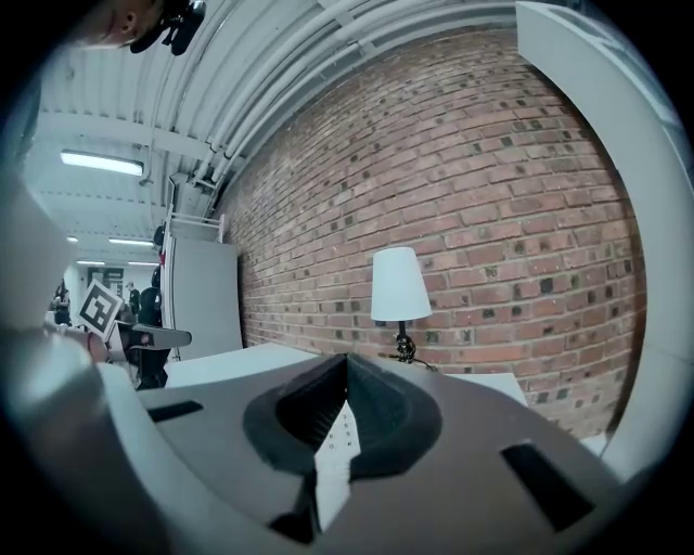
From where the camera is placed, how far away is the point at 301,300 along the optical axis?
79.9cm

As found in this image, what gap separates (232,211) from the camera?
153.4cm

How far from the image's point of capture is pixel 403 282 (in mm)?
358

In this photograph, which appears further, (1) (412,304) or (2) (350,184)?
(2) (350,184)

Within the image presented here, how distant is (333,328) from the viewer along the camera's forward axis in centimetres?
68.1

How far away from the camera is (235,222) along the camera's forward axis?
1.436 metres

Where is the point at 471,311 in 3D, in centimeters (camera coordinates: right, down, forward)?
(35.7, 10.5, 39.9)

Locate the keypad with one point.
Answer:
(338, 428)

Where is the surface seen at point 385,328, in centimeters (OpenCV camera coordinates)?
(13.5, 18.8, 54.8)

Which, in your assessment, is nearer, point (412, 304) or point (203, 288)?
point (412, 304)

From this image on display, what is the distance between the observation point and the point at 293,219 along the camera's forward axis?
33.89 inches

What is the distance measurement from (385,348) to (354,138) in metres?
0.919

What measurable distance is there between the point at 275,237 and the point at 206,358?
0.789 m

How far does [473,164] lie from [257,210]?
134.4 cm

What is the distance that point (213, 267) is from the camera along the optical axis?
1.017 meters

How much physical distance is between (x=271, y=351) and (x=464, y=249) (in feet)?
3.163

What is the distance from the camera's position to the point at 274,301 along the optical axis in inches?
37.20

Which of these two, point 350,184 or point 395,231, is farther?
point 350,184
